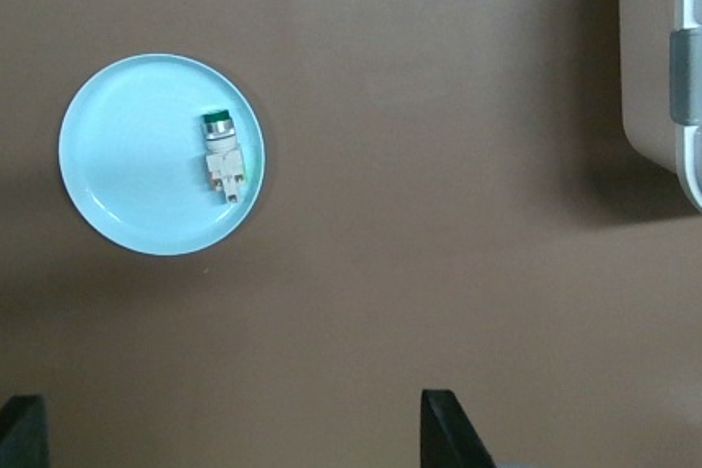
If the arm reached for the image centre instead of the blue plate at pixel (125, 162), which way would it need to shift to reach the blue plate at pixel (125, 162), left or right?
left
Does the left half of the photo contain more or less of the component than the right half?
more
